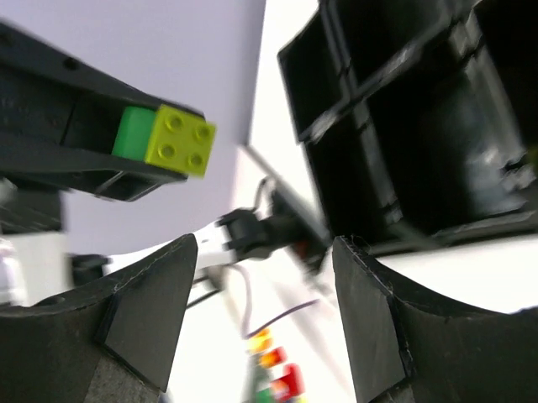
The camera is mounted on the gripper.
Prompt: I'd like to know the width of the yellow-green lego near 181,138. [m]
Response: 0.032 m.

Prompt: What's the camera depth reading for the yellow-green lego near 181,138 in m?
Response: 0.180 m.

